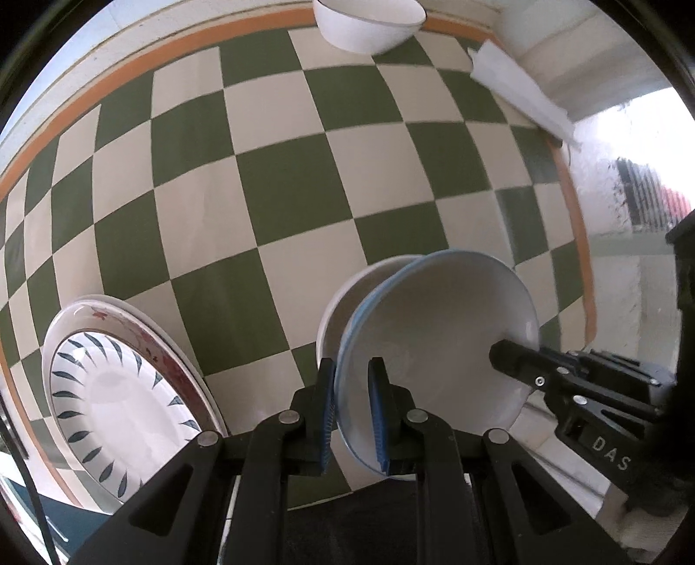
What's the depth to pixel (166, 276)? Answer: 168 millimeters
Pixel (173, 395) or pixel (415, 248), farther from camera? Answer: pixel (415, 248)
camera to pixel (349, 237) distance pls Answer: 198 millimeters
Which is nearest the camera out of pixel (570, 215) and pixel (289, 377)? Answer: pixel (289, 377)
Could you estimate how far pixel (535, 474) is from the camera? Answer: 46 millimeters
